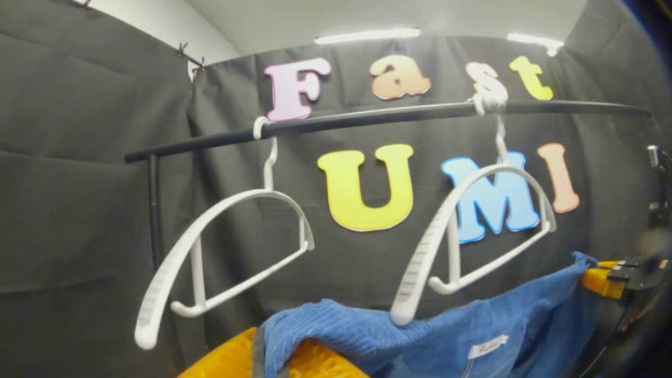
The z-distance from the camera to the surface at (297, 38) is 2.471 m.
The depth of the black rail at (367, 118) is 0.290 m.
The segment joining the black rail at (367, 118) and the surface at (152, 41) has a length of 1.201 m.
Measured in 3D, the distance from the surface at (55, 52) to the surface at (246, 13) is 1.979 m.
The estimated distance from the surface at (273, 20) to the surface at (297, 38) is 0.401 m.
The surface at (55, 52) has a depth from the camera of 0.427 m.
